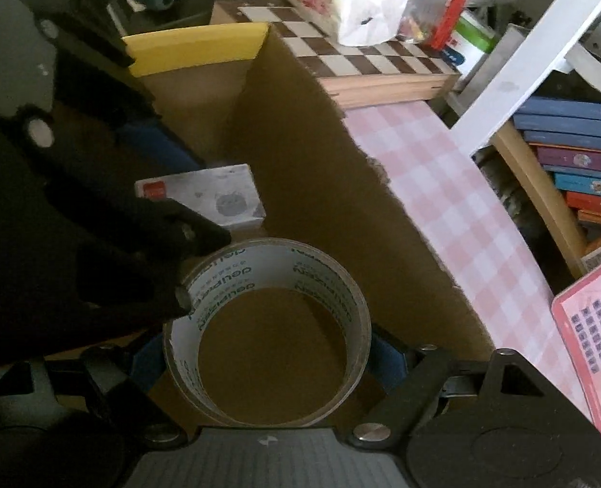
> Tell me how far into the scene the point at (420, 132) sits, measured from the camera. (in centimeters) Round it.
38
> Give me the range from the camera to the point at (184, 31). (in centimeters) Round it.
14
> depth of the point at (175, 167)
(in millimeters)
154
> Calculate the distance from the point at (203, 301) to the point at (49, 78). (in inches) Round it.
4
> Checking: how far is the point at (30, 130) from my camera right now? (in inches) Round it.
2
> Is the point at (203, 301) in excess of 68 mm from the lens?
Yes.
